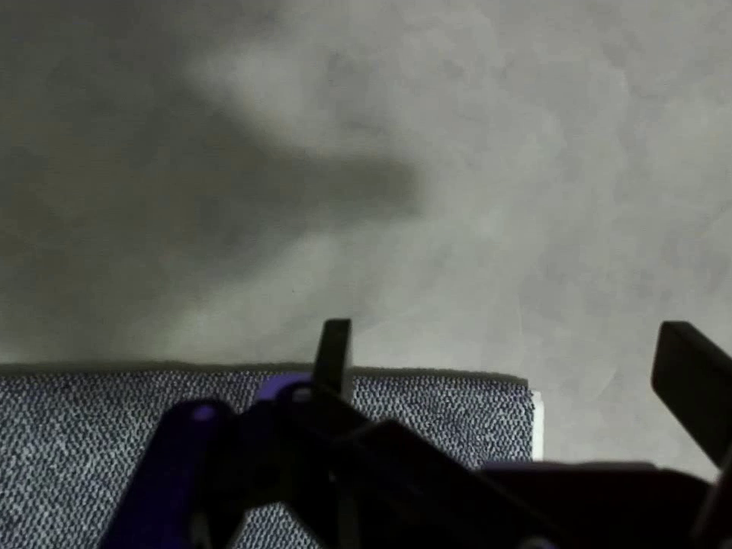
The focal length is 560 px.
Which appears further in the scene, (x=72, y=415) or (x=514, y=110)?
(x=514, y=110)

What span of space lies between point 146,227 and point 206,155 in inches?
2.02

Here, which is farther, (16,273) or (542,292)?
(542,292)

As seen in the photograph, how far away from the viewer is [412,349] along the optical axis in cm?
32.8

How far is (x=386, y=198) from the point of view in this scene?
0.329 m

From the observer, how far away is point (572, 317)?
1.115ft

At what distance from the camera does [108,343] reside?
1.009 feet

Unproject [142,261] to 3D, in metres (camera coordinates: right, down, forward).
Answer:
(-0.120, -0.007, 0.311)

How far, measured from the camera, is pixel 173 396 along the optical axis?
29.7 centimetres

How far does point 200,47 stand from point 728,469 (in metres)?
0.319

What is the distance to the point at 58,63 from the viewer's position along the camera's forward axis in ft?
1.016

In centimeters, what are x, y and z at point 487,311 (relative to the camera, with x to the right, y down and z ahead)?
(7.4, 2.2, 33.4)

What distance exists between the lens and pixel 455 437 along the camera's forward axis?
31.5 centimetres

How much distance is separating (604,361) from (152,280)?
0.271 metres

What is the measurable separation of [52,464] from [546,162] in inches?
12.44

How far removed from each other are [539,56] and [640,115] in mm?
77

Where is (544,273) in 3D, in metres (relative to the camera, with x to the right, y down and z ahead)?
(0.110, -0.001, 0.339)

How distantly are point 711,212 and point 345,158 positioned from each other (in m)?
0.243

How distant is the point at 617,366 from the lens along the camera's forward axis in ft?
1.123

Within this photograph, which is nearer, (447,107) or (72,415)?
(72,415)

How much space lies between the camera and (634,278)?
0.346 m
